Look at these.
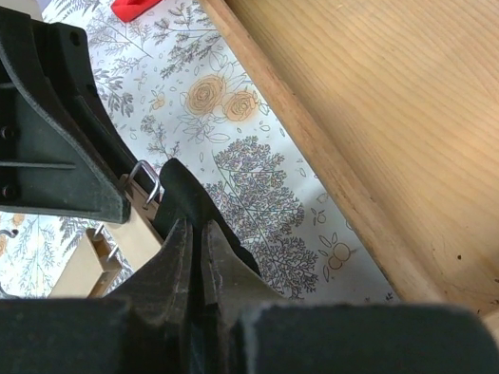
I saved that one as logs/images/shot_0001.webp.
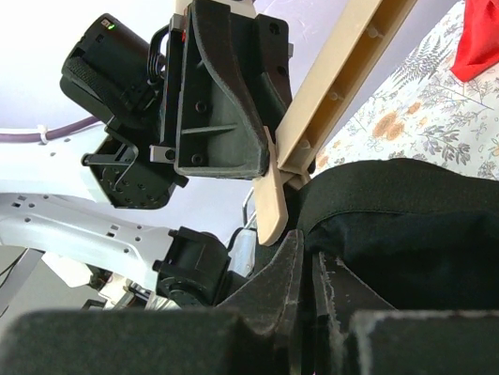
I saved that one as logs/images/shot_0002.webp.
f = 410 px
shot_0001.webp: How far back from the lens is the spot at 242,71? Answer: The photo places the spot at 242,71 at a depth of 34.0 centimeters.
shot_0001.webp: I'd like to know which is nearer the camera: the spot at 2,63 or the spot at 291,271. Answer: Between the spot at 2,63 and the spot at 291,271, the one that comes first in depth is the spot at 2,63.
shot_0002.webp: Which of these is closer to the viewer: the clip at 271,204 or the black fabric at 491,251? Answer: Of the clip at 271,204 and the black fabric at 491,251, the one in front from the camera's view is the black fabric.
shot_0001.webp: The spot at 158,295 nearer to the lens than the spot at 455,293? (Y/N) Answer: Y.
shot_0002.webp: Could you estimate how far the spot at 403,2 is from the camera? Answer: The camera sees the spot at 403,2 at a depth of 12.2 centimeters.
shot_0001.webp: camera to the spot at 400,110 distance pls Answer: The distance between the lens and the spot at 400,110 is 26.2 centimeters.
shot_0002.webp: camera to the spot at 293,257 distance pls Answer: The photo places the spot at 293,257 at a depth of 11.1 centimeters.
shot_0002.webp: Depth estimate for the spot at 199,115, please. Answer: The distance from the camera to the spot at 199,115 is 23.7 centimeters.
